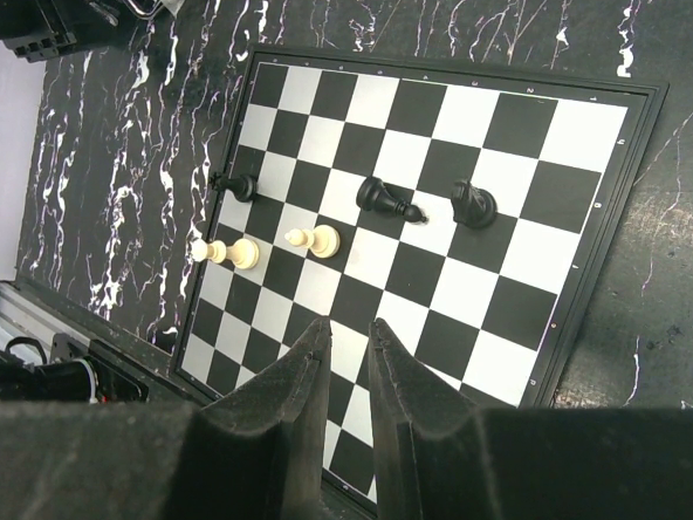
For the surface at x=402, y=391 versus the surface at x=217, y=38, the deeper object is the surface at x=217, y=38.
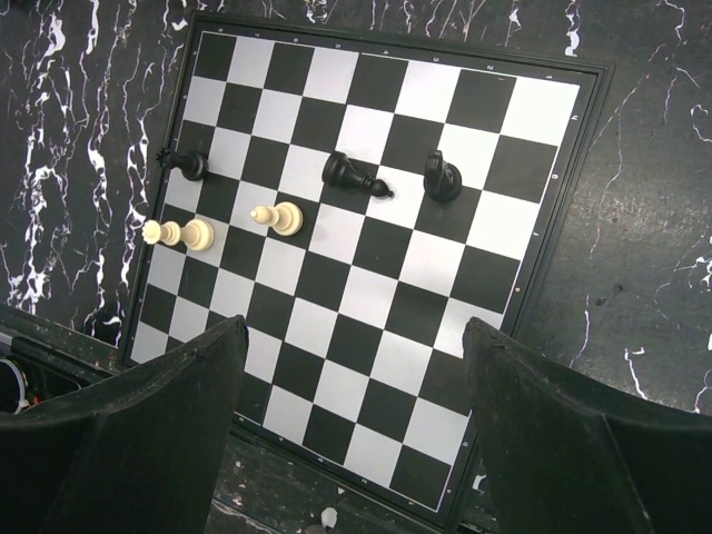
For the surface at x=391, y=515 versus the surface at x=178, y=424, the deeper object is the surface at x=391, y=515.
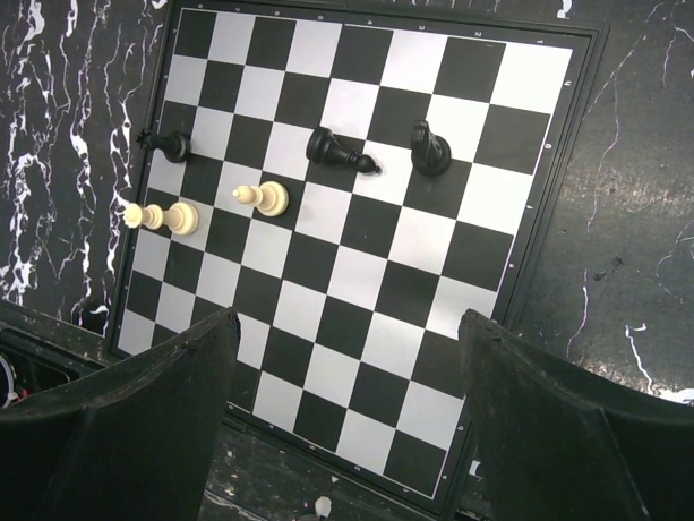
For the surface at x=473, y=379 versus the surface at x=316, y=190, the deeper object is the surface at x=316, y=190.
